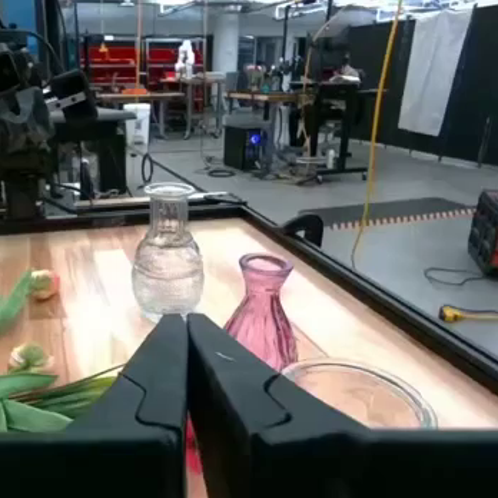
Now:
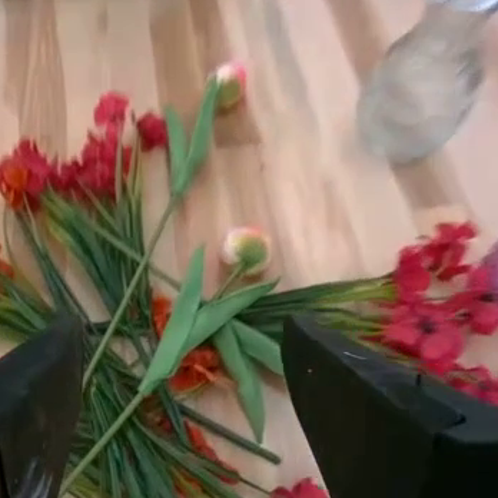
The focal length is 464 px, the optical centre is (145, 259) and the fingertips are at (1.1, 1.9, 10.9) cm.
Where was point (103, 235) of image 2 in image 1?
out of view
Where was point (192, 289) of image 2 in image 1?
out of view
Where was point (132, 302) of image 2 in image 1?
out of view
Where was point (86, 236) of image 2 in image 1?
out of view
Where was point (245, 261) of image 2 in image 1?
[27, 361]
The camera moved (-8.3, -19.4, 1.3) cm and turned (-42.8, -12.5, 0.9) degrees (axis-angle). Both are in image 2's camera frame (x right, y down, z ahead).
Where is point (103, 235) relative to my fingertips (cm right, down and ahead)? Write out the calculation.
Same point in image 1: out of view, so can't triangulate
Depth by eye ≈ 35.4 cm
Right of the camera = (x - centre x) * depth / focal length = (103 - 145) * 35.4 / 464 = -3.2 cm
Down from the camera = (y - centre y) * depth / focal length = (235 - 259) * 35.4 / 464 = -1.8 cm
Offset = (right, down, depth) - fingertips = (-3.2, -1.8, 35.4) - (1.1, 1.9, 10.9) = (-4.3, -3.7, 24.5) cm
Is that point where the fingertips would close? no
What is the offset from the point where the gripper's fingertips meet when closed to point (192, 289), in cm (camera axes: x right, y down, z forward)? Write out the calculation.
Same point in image 1: out of view, so can't triangulate
Depth by eye ≈ 30.5 cm
Right of the camera = (x - centre x) * depth / focal length = (192 - 145) * 30.5 / 464 = 3.1 cm
Down from the camera = (y - centre y) * depth / focal length = (289 - 259) * 30.5 / 464 = 2.0 cm
Offset = (right, down, depth) - fingertips = (3.1, 2.0, 30.5) - (1.1, 1.9, 10.9) = (2.0, 0.1, 19.6) cm
Is that point where the fingertips would close? no
